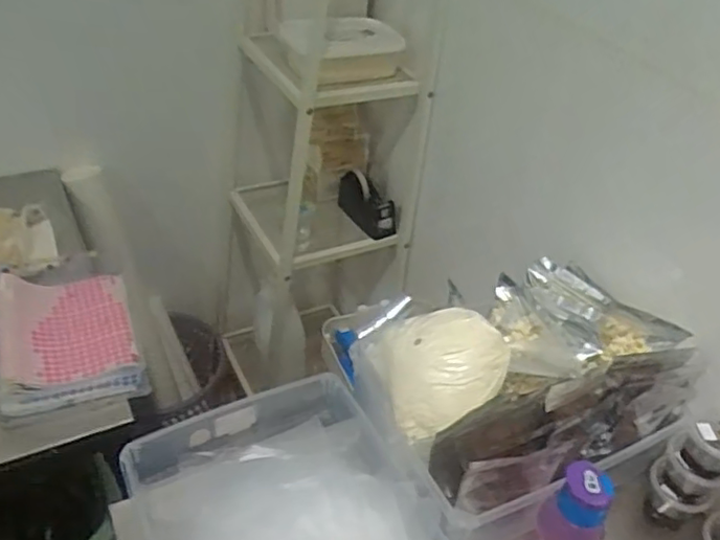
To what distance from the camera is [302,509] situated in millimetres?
771

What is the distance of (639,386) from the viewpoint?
2.383ft

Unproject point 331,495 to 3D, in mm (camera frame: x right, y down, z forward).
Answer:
(-34, 268, 784)

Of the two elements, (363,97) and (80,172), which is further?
(80,172)

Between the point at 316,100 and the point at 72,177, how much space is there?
18.60 inches

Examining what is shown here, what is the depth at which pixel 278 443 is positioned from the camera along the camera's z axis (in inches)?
33.03

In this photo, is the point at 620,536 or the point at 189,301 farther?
the point at 189,301

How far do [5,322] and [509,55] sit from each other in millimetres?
854

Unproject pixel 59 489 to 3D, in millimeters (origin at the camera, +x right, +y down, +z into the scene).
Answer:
(-629, 460, 1420)

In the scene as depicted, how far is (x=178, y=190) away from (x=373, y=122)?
43.5cm

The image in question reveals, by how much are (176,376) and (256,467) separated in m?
0.77

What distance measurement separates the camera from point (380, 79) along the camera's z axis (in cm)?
106.5

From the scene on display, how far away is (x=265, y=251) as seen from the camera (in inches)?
53.91

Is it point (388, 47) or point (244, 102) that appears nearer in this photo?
point (388, 47)

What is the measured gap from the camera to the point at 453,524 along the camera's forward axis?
0.69 m

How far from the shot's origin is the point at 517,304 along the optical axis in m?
0.88

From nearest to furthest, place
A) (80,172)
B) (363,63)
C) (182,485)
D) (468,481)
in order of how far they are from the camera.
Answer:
(468,481), (182,485), (363,63), (80,172)

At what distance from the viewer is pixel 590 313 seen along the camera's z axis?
34.23 inches

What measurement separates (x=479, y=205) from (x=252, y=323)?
0.58 meters

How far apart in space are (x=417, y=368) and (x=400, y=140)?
27.25 inches

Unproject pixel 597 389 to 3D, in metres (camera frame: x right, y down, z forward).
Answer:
(0.284, 0.143, 0.771)

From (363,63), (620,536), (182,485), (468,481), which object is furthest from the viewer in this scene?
(363,63)

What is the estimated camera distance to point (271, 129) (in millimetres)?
1308
